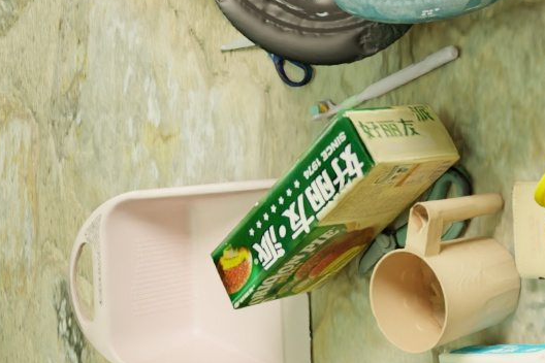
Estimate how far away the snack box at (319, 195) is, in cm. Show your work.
Opposite edges: (229, 300), (430, 107)
Physical size across the view: about 25.3 cm
Size in the image = sqrt((430 - 229)^2 + (300 - 107)^2) = 279 px
Focal length: about 950 px
Distance from the camera = focal length * physical size / size in the image = 950 * 25.3 / 279 = 86.1 cm
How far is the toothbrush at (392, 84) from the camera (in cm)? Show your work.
Opposite edges: (311, 116), (459, 51)
Physical size across the view: about 15.4 cm
Size in the image = sqrt((459 - 311)^2 + (116 - 51)^2) = 162 px
Distance from the camera = focal length * physical size / size in the image = 950 * 15.4 / 162 = 90.3 cm
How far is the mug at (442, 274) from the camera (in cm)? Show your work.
Opposite edges: (428, 200), (428, 351)
Physical size across the view: about 12.6 cm
Size in the image = 351 - 200 = 151 px
Distance from the camera = focal length * physical size / size in the image = 950 * 12.6 / 151 = 79.3 cm
